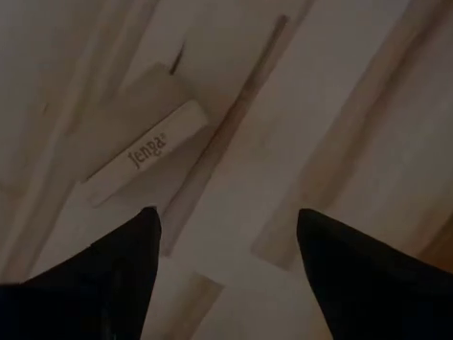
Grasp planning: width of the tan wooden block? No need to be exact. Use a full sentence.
Width-wise, the tan wooden block comes in at 15 mm.
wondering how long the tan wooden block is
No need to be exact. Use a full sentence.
The longest visible dimension of the tan wooden block is 79 mm.
